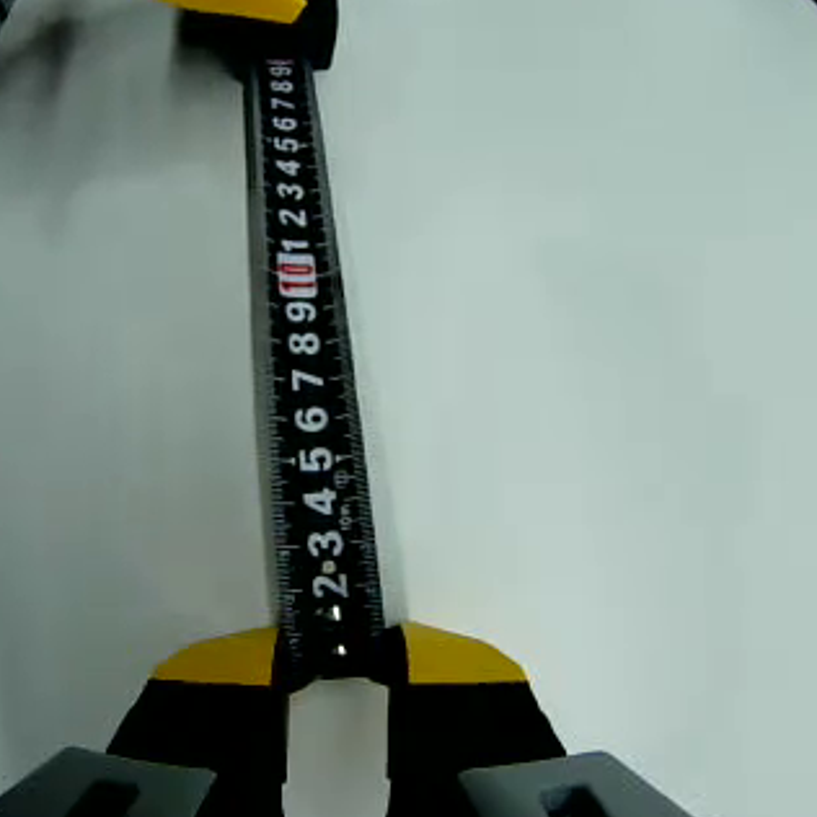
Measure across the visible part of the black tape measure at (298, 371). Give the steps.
True span ≈ 2.2 cm
Endpoints: (260, 375), (353, 366)
Span in the image = sqrt((353 - 260)^2 + (375 - 366)^2) = 93 px
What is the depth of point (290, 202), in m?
0.144
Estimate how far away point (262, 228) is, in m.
0.143
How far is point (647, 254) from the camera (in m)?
0.160
